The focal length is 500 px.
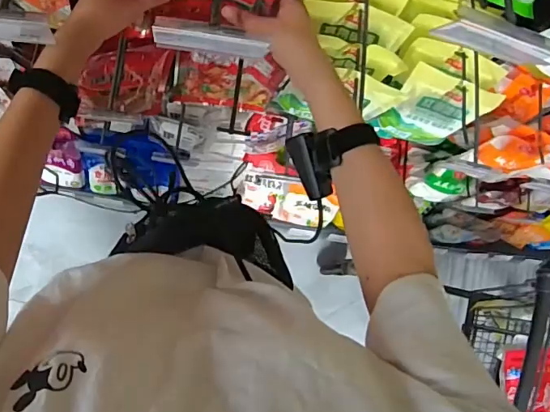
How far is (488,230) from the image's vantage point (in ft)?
4.635

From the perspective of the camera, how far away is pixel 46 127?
1.225 ft

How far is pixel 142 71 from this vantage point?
68.4cm

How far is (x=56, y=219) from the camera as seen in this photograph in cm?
141.9

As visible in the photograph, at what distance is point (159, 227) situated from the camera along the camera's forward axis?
0.550 metres

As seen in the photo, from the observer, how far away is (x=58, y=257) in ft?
4.225

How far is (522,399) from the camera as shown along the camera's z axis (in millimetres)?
636

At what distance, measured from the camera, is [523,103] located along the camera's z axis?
29.79 inches
